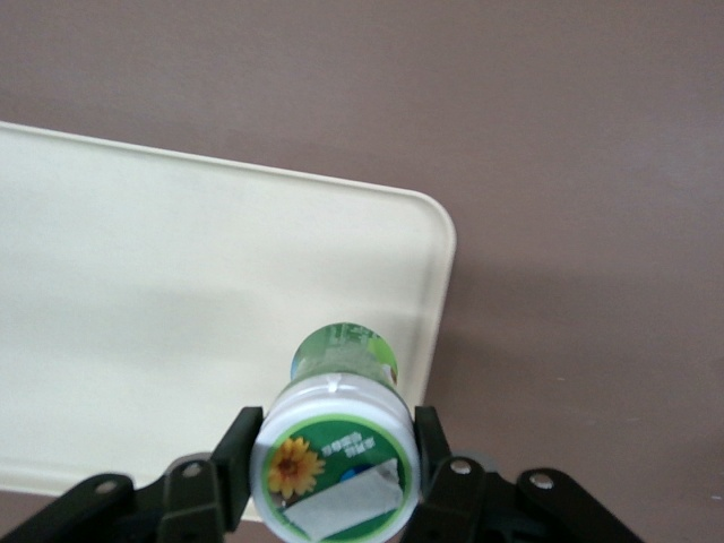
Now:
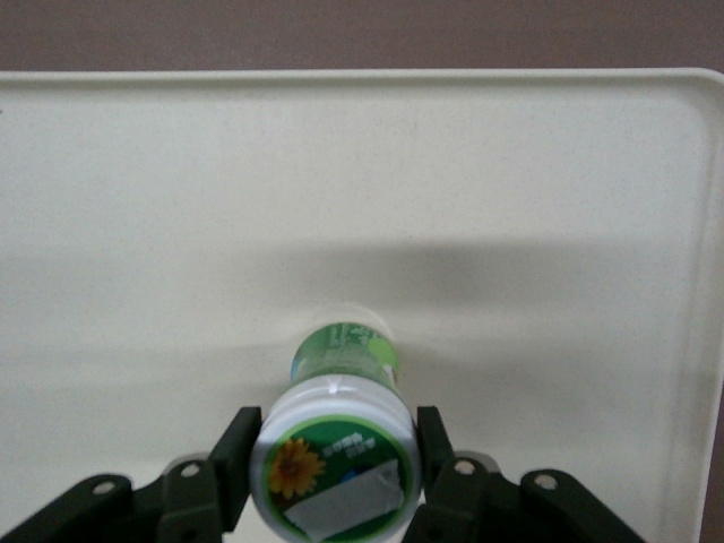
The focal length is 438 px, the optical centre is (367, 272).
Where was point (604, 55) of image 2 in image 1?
[372, 169]
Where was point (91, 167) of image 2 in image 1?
[24, 182]
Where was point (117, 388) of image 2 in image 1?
[22, 330]
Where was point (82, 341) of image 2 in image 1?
[2, 294]
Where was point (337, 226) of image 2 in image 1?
[185, 248]
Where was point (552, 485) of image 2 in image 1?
on the gripper
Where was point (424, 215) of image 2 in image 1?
[243, 251]
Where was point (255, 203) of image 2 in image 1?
[132, 224]
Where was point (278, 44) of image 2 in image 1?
[160, 126]
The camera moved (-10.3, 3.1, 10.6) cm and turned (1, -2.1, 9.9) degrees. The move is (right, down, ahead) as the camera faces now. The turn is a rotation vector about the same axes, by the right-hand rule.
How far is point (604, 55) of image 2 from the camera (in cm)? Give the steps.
Same point in image 1: (372, 169)
Lens distortion: small
With the camera's turn undone = (372, 169) rotated by (-1, 2.1, -9.9) degrees = (371, 176)
Parallax in x = 371 − 604 = -233 px
Pixels from centre = 371 − 367 = 4 px
Depth = (focal length × move right − pixels from centre × move ahead) ÷ parallax = (438 × (-10.3) − 4 × 10.6) ÷ (-233) = (-4511.4 − 42.4) ÷ (-233) = -4553.8 ÷ (-233) = 19.5 cm
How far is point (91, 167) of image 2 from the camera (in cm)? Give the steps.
Same point in image 1: (24, 182)
Lens distortion: small
With the camera's turn undone = (24, 182) rotated by (-1, 2.1, -9.9) degrees = (41, 249)
Parallax in y = 249 − 167 = 82 px
Pixels from centre = 249 − 272 = -23 px
Depth = (focal length × move down − pixels from centre × move ahead) ÷ parallax = (438 × 3.1 − (-23) × 10.6) ÷ 82 = (1357.8 − (-243.8)) ÷ 82 = 1601.6 ÷ 82 = 19.5 cm
